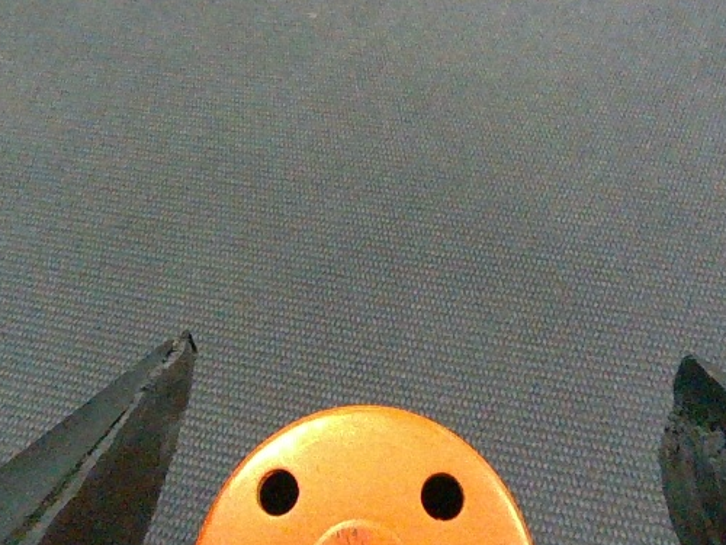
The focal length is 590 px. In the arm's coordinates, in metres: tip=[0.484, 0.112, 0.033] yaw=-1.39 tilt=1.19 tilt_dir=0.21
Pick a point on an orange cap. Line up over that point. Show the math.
Orange cap: pixel (360, 486)
Going straight down, the gripper lands at: (410, 463)
Error right in the image ~ -0.007 m
Error up in the image ~ -0.024 m
Image right, in the arm's axes = (cos(yaw), sin(yaw)) = (cos(-1.39), sin(-1.39)) = (0.180, -0.984)
Image up, in the arm's axes = (-sin(yaw), cos(yaw)) = (0.984, 0.180)
Move = error right * image right + error up * image up = -0.007 * (0.180, -0.984) + (-0.024) * (0.984, 0.180) = (-0.025, 0.003) m
New position = tip + move = (0.484, 0.112) + (-0.025, 0.003) = (0.459, 0.115) m
Distance to move = sqrt((-0.025)**2 + 0.003**2) = 0.025 m
Already lined up (within 0.02 m)? 0.025 >= 0.02, so no
